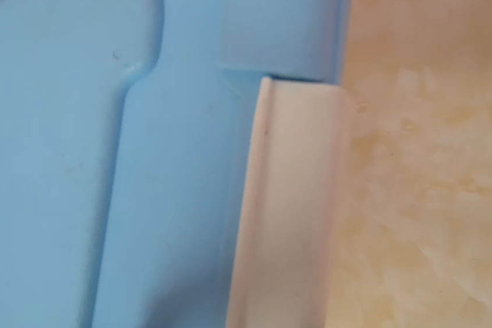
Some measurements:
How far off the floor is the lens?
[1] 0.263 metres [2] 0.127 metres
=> [1] 0.263 metres
